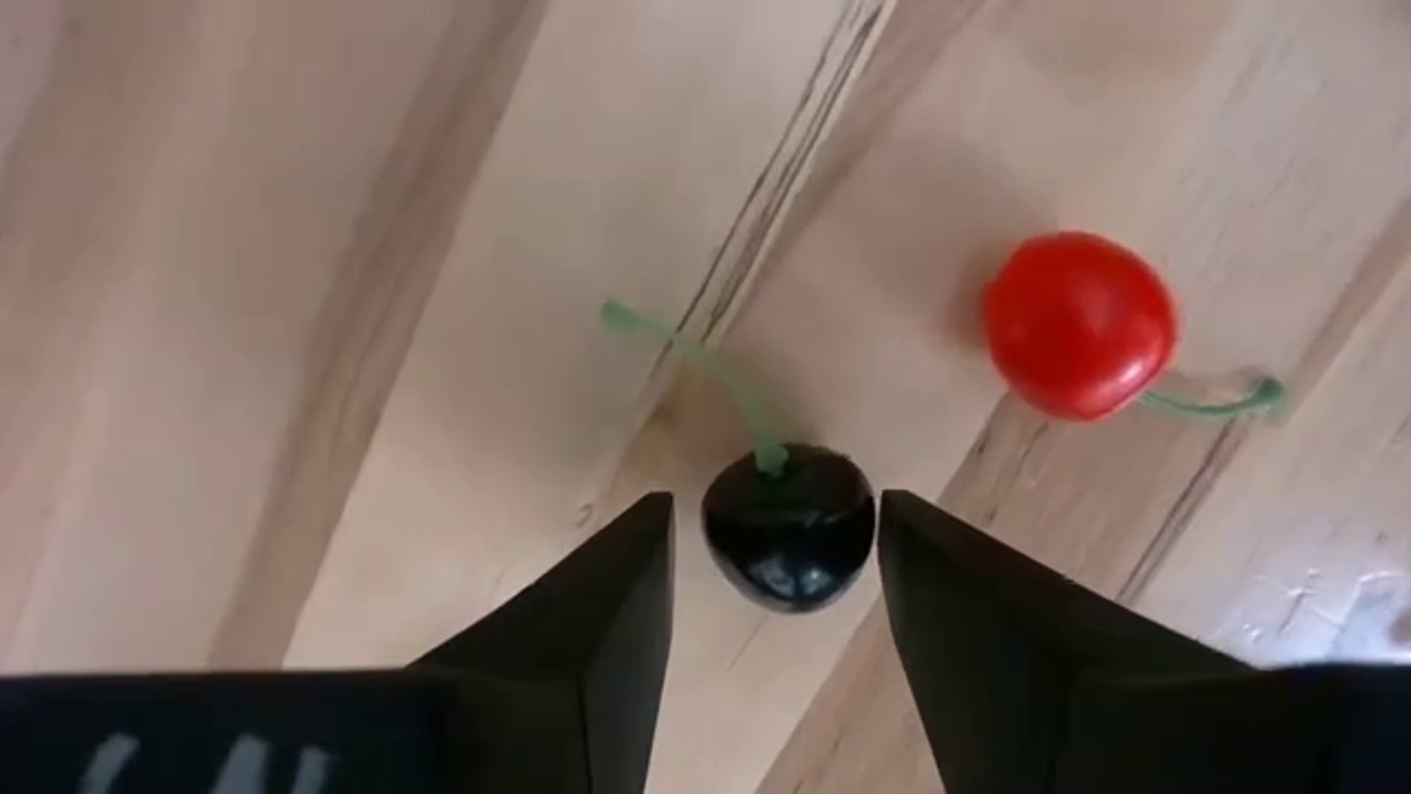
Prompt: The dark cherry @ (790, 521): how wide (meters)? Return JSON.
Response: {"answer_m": 0.025}

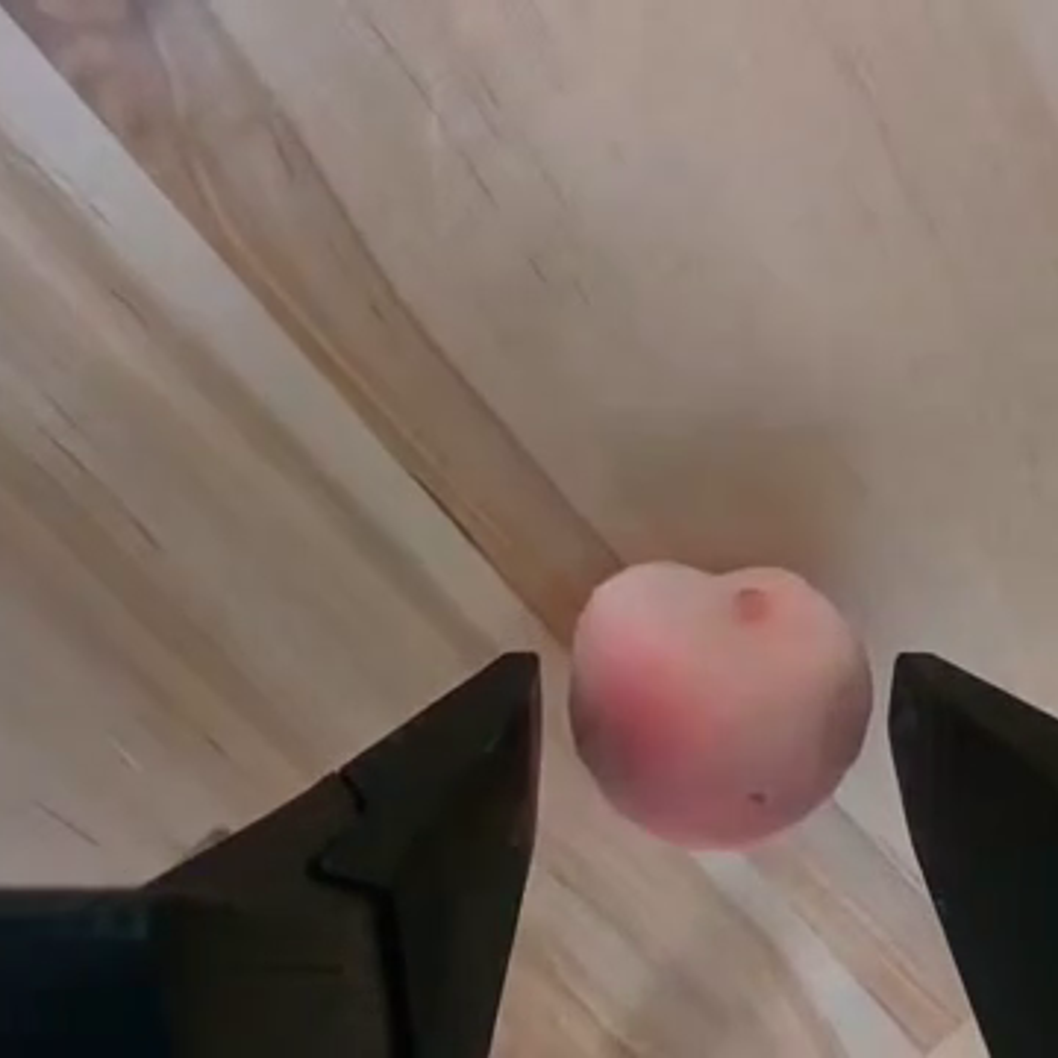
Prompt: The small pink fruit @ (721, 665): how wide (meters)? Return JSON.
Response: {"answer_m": 0.032}

